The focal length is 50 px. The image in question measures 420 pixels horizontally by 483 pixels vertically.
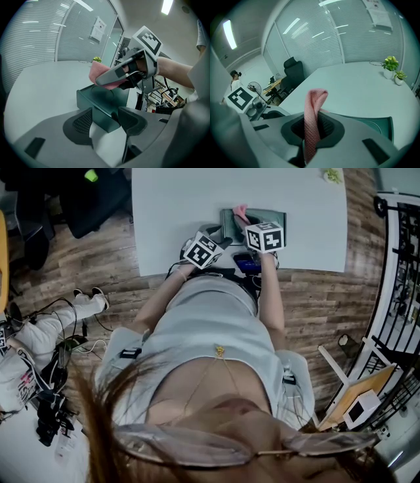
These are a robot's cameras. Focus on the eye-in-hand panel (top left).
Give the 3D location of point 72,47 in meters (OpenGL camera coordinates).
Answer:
(-0.489, 0.560, -0.586)

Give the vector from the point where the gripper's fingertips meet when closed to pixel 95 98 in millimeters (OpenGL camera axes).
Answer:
(-32, 15, -13)

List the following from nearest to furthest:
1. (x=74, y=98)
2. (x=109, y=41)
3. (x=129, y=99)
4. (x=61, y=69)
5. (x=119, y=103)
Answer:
(x=119, y=103) < (x=74, y=98) < (x=129, y=99) < (x=61, y=69) < (x=109, y=41)

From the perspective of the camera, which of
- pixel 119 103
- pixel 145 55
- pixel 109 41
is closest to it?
pixel 145 55

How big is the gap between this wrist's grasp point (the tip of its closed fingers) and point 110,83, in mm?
58

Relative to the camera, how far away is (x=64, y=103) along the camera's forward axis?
0.460 ft

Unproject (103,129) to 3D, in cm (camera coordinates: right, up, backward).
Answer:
(-0.5, -13.3, -11.4)

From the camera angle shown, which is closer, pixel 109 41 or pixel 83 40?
pixel 83 40

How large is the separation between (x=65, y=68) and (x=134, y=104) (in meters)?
0.607

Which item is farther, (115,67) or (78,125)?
(115,67)

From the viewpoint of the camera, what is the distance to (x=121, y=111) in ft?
0.202

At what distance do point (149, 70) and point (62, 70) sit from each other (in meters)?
0.517

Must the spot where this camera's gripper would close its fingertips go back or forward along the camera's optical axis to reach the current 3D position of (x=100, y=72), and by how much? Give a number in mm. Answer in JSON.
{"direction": "forward", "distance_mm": 24}

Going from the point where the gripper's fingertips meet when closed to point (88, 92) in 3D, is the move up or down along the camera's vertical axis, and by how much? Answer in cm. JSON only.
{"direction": "up", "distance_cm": 2.9}

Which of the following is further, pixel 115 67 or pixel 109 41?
pixel 109 41

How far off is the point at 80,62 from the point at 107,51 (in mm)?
1199

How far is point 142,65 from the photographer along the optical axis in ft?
0.351

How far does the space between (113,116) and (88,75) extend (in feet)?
1.181

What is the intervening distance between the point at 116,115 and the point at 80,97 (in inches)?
3.71

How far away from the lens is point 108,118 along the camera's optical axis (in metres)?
0.089

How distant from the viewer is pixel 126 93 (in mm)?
186

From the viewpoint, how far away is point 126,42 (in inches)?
82.39

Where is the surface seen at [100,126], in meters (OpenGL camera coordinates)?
(-0.012, -0.119, -0.113)

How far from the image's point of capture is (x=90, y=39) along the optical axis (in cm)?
72.3

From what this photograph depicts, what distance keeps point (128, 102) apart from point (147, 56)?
0.785 ft

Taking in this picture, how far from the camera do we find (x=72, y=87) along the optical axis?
221 mm

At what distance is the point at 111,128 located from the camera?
0.096 m
